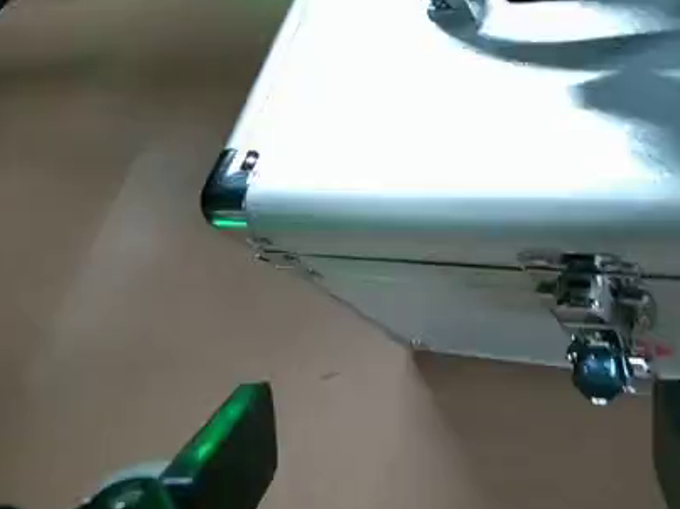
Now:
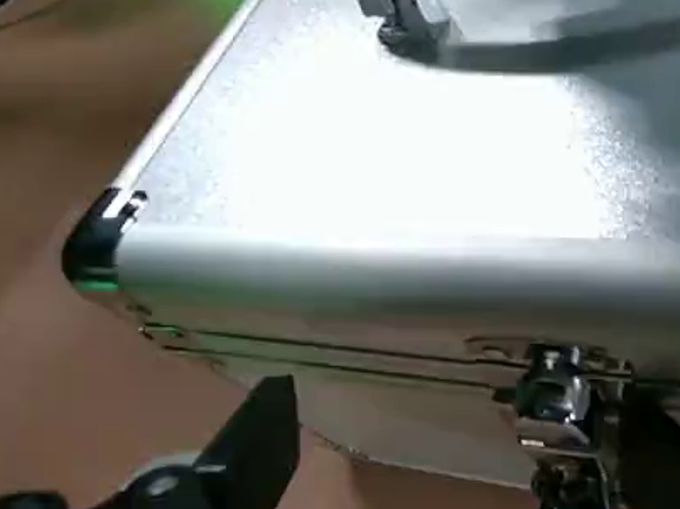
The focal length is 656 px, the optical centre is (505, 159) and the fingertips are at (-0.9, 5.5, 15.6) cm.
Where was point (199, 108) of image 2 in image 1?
[286, 74]
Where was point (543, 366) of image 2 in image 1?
[574, 270]
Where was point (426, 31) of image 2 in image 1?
[467, 10]
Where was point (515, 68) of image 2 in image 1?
[543, 45]
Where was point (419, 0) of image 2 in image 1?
out of view
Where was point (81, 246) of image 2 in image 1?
[215, 195]
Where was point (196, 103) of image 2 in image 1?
[282, 70]
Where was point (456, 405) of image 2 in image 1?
[507, 296]
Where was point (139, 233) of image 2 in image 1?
[263, 185]
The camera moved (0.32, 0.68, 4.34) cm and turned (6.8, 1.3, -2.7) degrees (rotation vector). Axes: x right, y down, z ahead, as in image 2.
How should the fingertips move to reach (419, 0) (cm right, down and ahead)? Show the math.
In image 1: out of view, so can't triangulate
Depth ~ 16.3 cm
Right of the camera = (x - centre x) * depth / focal length = (419 - 505) * 16.3 / 656 = -2.1 cm
Down from the camera = (y - centre y) * depth / focal length = (0 - 159) * 16.3 / 656 = -4.0 cm
Offset = (right, down, depth) - fingertips = (-2.1, -4.0, 16.3) - (-0.9, 5.5, 15.6) = (-1.2, -9.5, 0.7) cm
Between the fingers? no
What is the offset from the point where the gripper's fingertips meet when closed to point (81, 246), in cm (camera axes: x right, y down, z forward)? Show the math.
In image 1: (215, 195)
Lens distortion: small
Corrected for the turn = (215, 195) rotated by (-6.8, -1.3, 2.7) degrees = (190, 260)
Shift in x = 190 - 81 = 109 px
Pixels from centre = 190 - 505 = -315 px
Depth = (focal length * move right - pixels from centre * move ahead) / shift = (656 * 0.32 - (-315) * 4.34) / 109 = (209.92 - (-1367.1)) / 109 = 1577.02 / 109 = 14.5 cm
Right of the camera = (x - centre x) * depth / focal length = (81 - 505) * 14.5 / 656 = -9.4 cm
Down from the camera = (y - centre y) * depth / focal length = (246 - 159) * 14.5 / 656 = 1.9 cm
Offset = (right, down, depth) - fingertips = (-9.4, 1.9, 14.5) - (-0.9, 5.5, 15.6) = (-8.5, -3.6, -1.1) cm
Between the fingers? no
